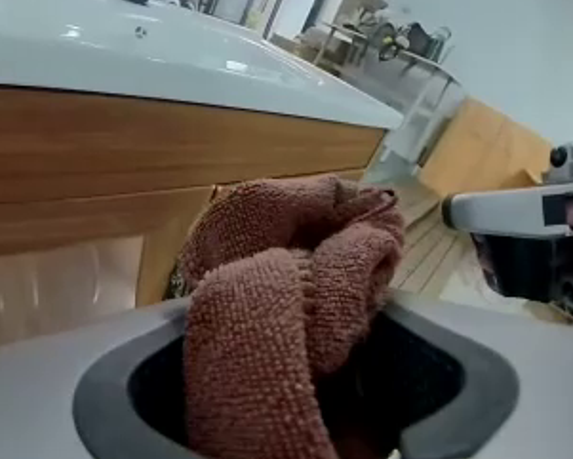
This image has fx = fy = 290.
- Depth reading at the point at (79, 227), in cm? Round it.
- 18 centimetres
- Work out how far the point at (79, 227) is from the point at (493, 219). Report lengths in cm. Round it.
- 27 centimetres
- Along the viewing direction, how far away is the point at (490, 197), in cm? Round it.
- 16 centimetres
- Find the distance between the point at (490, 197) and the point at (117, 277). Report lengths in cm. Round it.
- 29 centimetres
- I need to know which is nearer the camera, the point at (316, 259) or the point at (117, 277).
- the point at (316, 259)
